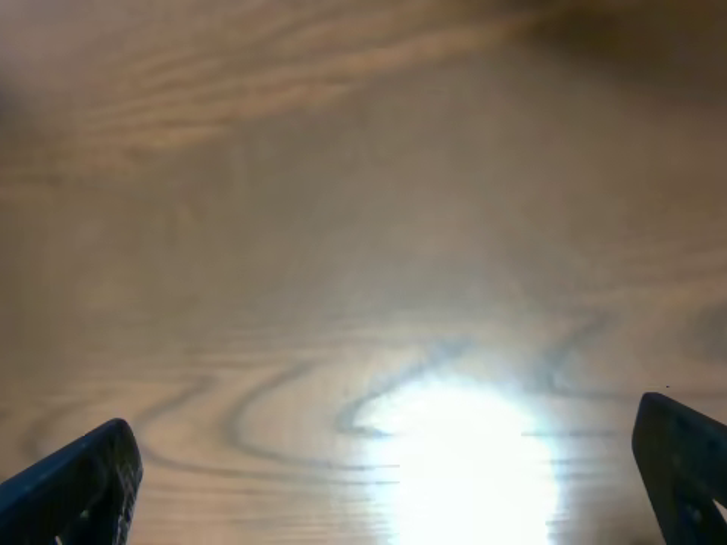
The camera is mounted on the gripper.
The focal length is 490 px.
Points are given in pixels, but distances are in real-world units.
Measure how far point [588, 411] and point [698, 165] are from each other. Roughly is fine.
16 cm
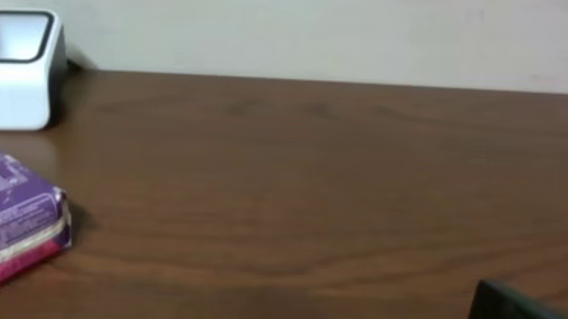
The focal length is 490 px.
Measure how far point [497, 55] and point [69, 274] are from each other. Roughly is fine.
56 cm
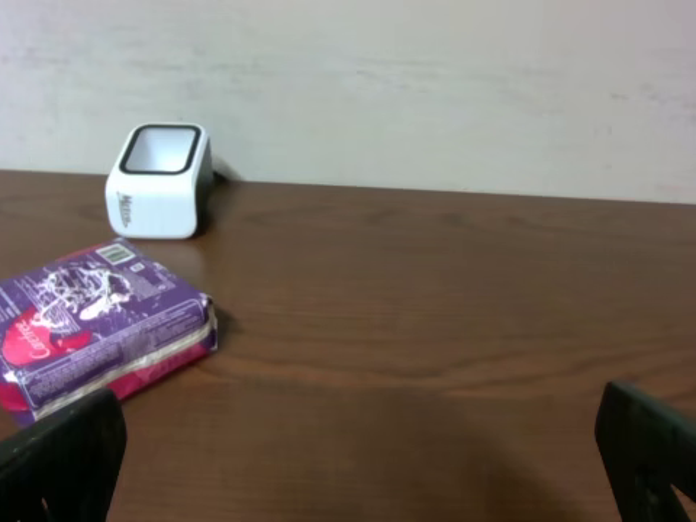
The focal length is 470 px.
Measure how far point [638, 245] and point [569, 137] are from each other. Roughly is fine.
16 cm
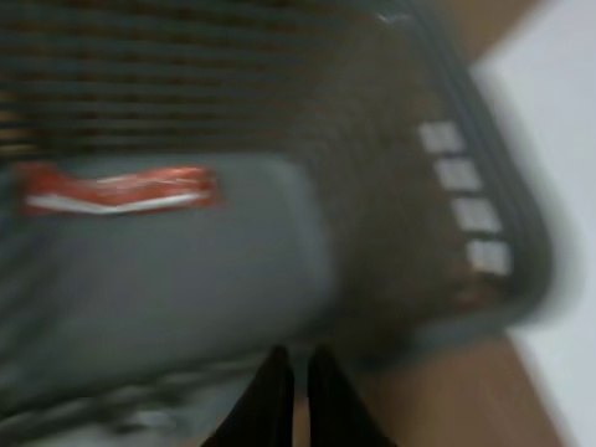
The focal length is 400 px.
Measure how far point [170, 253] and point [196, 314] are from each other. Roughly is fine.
6 cm
